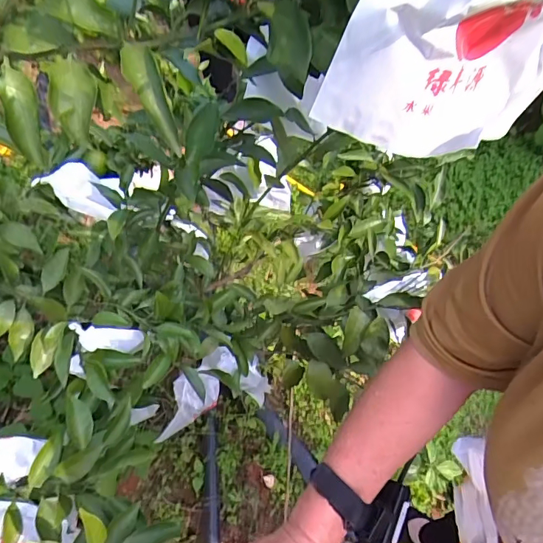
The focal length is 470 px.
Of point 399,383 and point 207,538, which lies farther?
point 207,538

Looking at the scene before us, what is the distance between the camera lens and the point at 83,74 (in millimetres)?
408

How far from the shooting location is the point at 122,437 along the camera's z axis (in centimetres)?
63.7

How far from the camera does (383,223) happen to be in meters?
0.848

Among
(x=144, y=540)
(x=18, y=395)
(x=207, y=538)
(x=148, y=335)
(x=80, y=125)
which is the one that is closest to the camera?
(x=80, y=125)

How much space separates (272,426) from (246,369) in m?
0.566

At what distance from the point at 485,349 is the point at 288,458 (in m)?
0.951

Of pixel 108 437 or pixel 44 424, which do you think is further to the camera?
pixel 44 424

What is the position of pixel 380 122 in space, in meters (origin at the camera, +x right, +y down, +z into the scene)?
(0.071, -0.098, 0.309)

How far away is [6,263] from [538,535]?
716mm

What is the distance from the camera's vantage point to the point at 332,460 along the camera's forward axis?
42.4cm

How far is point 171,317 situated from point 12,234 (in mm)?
260

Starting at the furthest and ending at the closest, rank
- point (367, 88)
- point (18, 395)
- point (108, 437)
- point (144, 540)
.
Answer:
point (18, 395)
point (108, 437)
point (144, 540)
point (367, 88)

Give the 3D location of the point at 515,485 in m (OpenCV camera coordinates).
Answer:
(0.149, 0.131, 0.289)

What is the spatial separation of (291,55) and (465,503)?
0.401 meters

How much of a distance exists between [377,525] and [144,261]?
0.486 metres

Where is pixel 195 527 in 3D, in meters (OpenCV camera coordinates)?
(-0.185, 0.621, 1.144)

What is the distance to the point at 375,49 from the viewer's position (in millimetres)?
271

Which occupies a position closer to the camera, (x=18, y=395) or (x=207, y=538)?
(x=207, y=538)

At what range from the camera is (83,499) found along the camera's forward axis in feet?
2.002

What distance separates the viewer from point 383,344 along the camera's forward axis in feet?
2.341

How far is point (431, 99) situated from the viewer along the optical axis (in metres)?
0.295

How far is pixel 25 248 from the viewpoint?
709 millimetres
